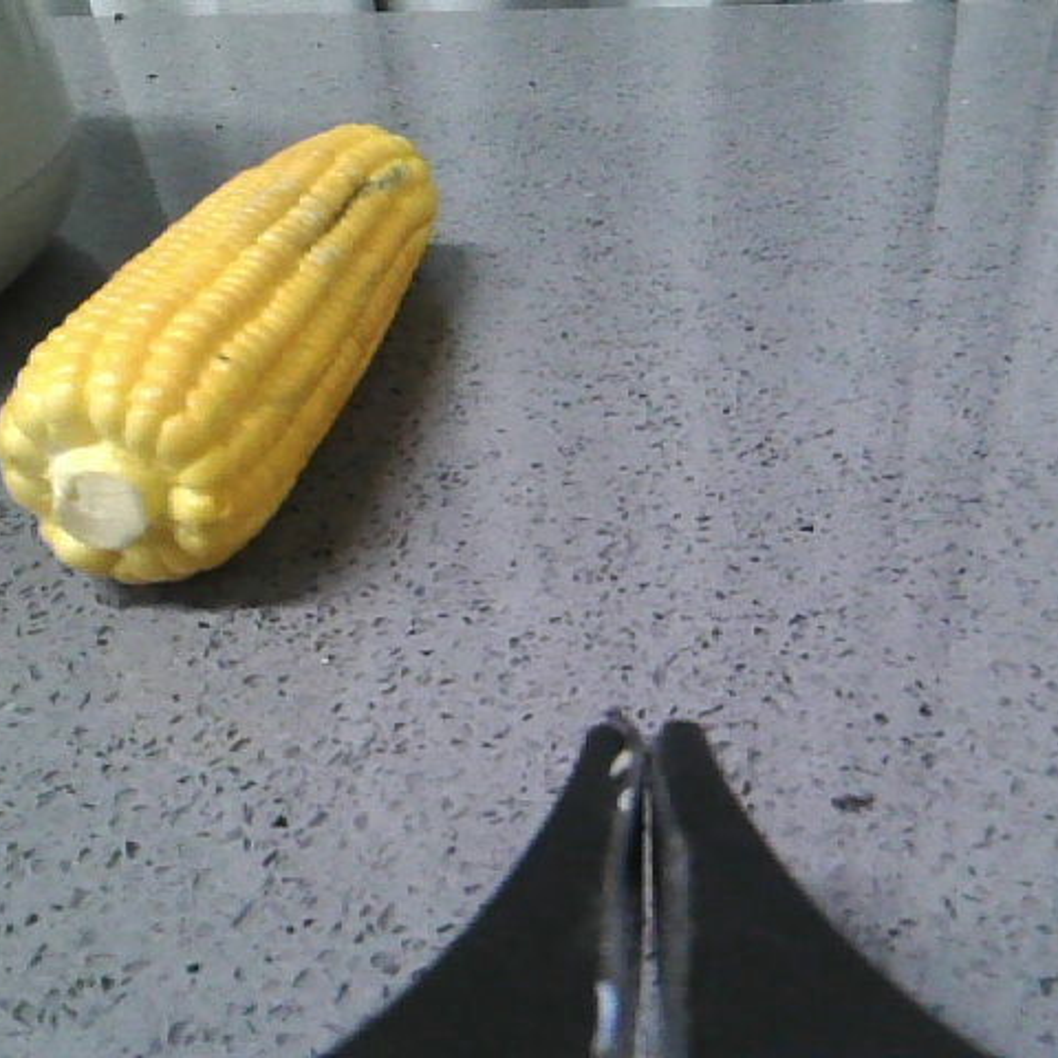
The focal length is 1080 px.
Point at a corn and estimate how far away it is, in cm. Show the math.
Position in the image: (219, 355)
Edges: (139, 253), (323, 437)
Size in pixels = sqrt((323 - 139)^2 + (437 - 253)^2) = 260 px
Real size ≈ 4.8 cm
Depth = focal length * real size / size in pixels = 1080 * 4.8 / 260 = 19.9 cm
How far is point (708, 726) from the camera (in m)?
0.172
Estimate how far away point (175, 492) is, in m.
0.179
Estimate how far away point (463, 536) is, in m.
0.212
